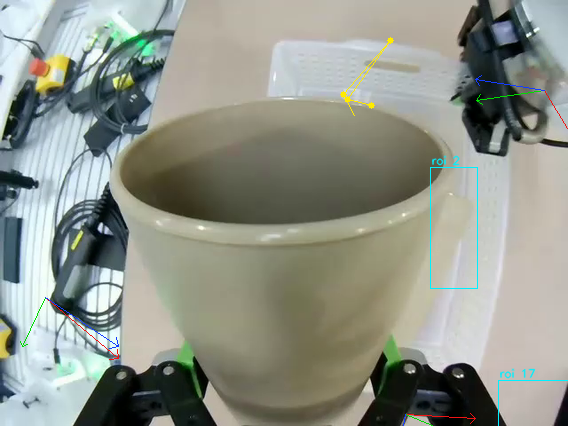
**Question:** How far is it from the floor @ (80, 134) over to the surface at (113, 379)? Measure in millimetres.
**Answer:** About 625 mm

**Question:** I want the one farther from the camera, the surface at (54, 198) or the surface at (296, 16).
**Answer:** The surface at (54, 198)

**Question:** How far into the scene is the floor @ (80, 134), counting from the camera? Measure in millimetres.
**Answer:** About 540 mm

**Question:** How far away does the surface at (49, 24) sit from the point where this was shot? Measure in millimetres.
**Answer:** About 568 mm

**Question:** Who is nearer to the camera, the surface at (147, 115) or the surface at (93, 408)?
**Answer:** The surface at (93, 408)

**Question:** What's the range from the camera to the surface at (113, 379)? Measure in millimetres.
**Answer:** About 85 mm

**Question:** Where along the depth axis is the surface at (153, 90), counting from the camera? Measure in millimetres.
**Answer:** About 519 mm

